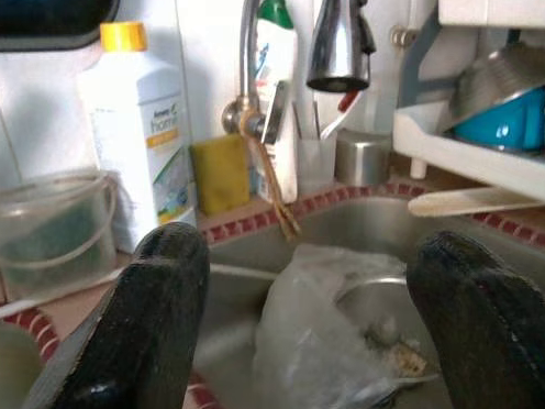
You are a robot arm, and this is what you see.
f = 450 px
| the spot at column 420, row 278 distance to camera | 9.8 cm. |
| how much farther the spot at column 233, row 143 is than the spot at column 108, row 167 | 11.3 cm. |
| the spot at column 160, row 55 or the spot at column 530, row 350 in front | The spot at column 530, row 350. |
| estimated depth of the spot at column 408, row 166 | 65.6 cm. |
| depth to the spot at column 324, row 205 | 59.3 cm. |
